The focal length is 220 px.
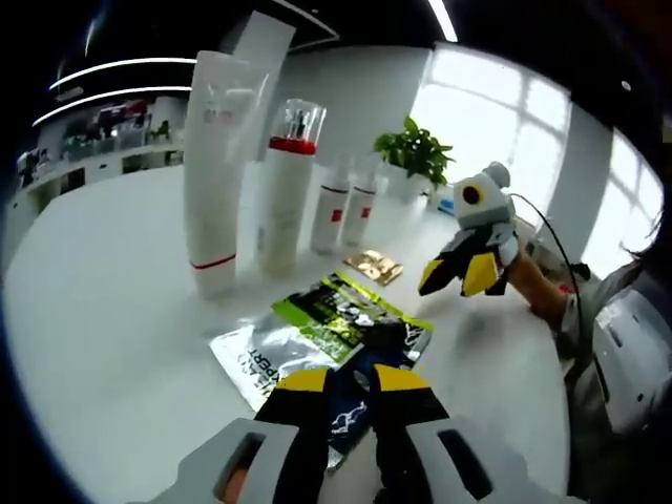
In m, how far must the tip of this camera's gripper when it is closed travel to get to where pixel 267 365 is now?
0.052

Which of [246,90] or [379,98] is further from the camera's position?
[379,98]

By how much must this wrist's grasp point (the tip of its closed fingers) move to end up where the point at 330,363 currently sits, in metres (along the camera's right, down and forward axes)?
(-0.009, 0.017, 0.017)

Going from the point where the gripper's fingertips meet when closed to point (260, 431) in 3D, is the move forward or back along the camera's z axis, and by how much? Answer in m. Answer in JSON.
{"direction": "back", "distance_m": 0.073}

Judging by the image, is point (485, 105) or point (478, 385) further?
point (485, 105)

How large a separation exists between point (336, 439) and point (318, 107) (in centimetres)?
25.3

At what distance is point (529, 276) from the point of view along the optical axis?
0.849 feet

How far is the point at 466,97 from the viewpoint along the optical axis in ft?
5.444

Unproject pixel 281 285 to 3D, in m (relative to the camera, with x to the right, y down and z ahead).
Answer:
(-0.064, 0.019, 0.208)

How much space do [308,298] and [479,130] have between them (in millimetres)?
2562

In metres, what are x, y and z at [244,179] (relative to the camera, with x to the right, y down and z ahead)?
(-0.296, -0.245, 0.553)

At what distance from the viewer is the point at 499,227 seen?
20.3cm

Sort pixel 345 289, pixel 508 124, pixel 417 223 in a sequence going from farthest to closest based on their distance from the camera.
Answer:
pixel 508 124, pixel 417 223, pixel 345 289

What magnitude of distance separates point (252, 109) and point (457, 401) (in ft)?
0.871

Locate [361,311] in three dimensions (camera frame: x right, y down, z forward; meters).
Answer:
(0.012, 0.042, 0.197)

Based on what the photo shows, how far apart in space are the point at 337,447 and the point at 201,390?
85mm

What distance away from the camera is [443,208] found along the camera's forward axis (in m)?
0.969

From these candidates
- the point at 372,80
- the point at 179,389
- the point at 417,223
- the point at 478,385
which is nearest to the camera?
the point at 179,389

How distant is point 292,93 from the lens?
261.7cm

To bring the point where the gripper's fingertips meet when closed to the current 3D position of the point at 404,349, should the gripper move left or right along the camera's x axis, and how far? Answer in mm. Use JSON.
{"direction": "right", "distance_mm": 49}

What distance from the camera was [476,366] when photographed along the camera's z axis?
0.171 metres

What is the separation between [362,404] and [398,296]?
0.469 feet

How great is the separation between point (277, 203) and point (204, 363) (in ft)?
0.477

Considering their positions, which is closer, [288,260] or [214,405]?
[214,405]

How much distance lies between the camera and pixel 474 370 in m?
0.166

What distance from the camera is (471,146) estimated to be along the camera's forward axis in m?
1.853

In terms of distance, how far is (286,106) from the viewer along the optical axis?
0.510 feet
